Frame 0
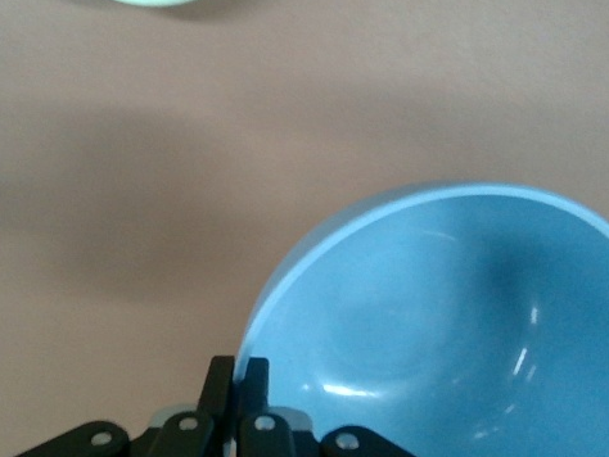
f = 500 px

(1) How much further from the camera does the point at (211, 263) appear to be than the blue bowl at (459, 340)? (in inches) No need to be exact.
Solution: about 7 inches
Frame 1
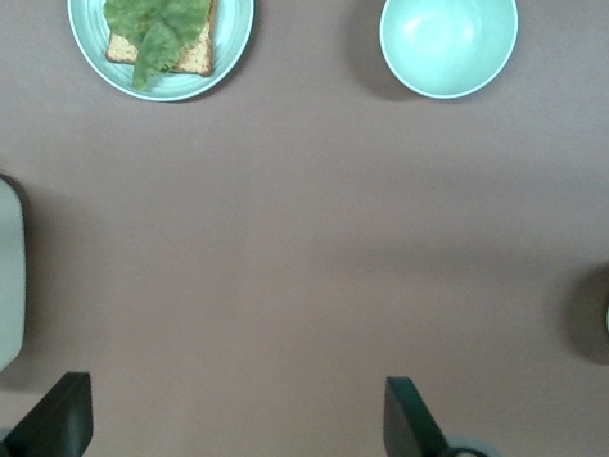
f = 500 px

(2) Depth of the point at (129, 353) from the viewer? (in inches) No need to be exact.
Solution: about 25 inches
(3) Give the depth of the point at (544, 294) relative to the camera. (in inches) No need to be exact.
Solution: about 25 inches
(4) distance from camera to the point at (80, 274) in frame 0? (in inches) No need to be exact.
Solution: about 14 inches
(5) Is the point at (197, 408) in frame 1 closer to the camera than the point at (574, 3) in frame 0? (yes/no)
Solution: no
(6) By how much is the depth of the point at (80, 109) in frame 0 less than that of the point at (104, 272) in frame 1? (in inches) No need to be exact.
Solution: 11 inches
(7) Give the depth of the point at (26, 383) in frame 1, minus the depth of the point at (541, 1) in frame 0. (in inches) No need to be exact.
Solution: 11 inches
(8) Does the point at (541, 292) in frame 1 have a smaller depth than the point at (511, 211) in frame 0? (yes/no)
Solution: no
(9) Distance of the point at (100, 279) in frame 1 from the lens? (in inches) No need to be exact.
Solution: about 24 inches
